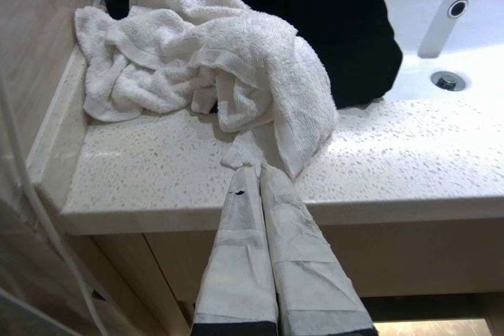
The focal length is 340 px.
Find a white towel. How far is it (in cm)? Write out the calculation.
Location: (203, 46)
Endpoints: (76, 25), (335, 120)
Size in the image = sqrt((335 - 76)**2 + (120 - 25)**2) = 276 px
Real size ~ 29.1 cm
Depth = focal length * real size / size in the image = 340 * 29.1 / 276 = 35.8 cm
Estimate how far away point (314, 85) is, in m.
0.30
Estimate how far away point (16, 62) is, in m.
0.26
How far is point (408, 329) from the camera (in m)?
0.84
